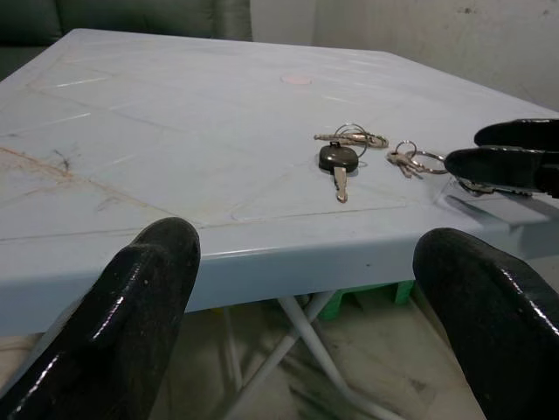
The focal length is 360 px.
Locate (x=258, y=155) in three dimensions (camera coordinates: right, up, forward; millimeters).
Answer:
(-24, 50, 322)

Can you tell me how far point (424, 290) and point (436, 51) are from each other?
1080 millimetres

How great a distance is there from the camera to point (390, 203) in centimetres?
27.4

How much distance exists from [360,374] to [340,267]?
79.6 cm

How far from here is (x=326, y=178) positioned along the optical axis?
11.70 inches

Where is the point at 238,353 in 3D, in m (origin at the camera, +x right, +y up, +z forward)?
(-0.121, -0.373, 0.931)

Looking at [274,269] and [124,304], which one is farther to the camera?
[274,269]

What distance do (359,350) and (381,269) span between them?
2.667 feet

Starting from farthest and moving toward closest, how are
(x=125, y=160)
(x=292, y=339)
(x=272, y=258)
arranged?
(x=292, y=339), (x=125, y=160), (x=272, y=258)

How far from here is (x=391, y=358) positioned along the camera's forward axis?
0.960 metres

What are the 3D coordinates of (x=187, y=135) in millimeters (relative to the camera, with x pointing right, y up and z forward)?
(-95, 73, 348)

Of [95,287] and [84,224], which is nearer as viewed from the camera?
[95,287]

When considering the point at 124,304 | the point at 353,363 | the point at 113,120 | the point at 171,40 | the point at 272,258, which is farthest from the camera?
the point at 353,363

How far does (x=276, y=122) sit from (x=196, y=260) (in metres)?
0.322

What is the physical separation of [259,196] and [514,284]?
0.208 metres

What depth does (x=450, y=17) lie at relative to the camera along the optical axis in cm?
94.2

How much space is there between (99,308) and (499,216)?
0.949ft

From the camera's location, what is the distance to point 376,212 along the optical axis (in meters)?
0.262

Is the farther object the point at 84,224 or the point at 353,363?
the point at 353,363

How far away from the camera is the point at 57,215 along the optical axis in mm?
224

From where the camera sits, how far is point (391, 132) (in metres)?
0.402

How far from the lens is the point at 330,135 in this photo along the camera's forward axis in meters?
0.370

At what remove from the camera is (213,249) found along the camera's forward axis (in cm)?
21.1
